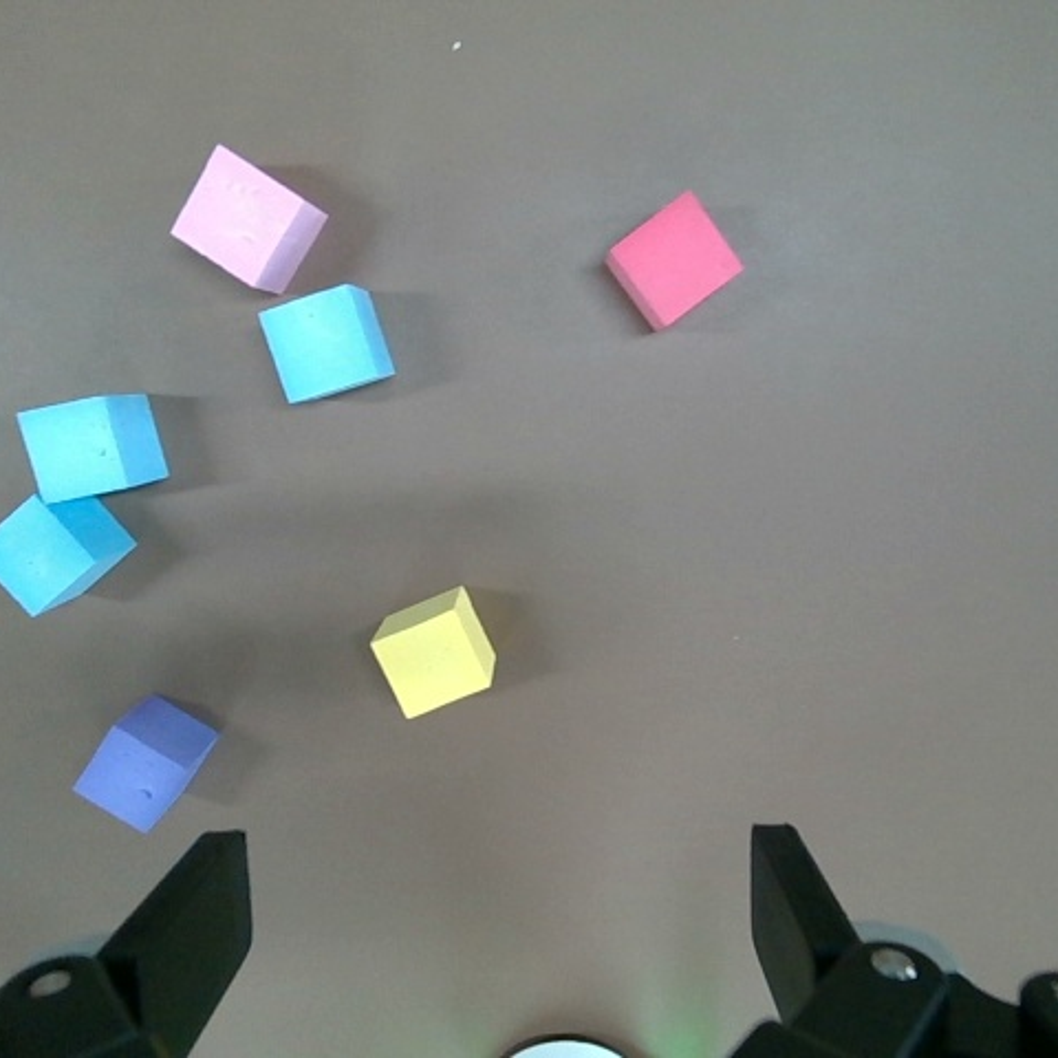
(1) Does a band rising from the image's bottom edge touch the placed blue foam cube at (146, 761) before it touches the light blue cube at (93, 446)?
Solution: yes
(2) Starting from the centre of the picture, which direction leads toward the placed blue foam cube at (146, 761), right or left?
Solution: left
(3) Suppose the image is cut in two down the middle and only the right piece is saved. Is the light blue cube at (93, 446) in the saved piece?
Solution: no
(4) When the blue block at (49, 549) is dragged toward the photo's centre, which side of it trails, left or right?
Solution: left
